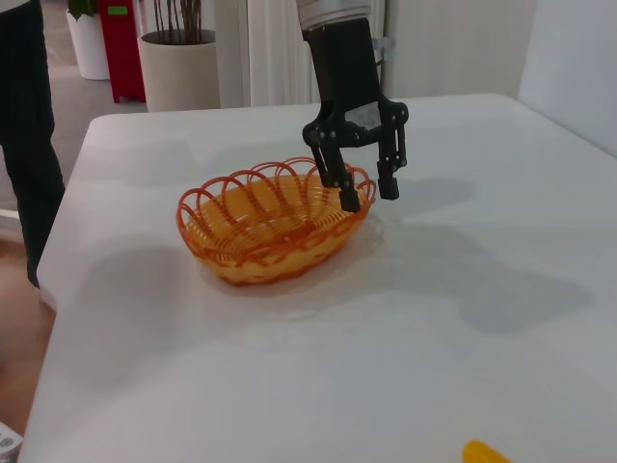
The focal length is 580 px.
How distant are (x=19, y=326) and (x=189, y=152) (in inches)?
45.16

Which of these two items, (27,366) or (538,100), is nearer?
(538,100)

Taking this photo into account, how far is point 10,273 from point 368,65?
1.681 m

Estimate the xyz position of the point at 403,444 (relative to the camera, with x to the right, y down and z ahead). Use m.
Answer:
(0.045, 0.108, 0.301)

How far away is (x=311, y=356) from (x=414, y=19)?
3.715 feet

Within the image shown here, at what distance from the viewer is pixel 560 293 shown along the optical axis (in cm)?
42.0

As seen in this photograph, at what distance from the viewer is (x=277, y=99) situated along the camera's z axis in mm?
1575

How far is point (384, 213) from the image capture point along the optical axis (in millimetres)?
527

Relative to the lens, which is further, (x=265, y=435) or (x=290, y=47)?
(x=290, y=47)

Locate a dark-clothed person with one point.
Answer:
(29, 145)

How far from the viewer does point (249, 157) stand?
2.106ft

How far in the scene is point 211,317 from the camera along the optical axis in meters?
0.392

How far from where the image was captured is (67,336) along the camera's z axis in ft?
1.231

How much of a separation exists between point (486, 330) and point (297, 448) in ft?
0.505

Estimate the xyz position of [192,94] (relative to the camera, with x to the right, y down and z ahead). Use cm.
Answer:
(-44.7, -50.5, 213.5)

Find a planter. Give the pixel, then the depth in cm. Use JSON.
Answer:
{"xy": [178, 68], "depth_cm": 207.7}

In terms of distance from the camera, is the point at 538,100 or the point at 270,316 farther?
the point at 538,100

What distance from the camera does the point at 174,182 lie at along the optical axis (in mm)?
582

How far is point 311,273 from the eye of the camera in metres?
0.439
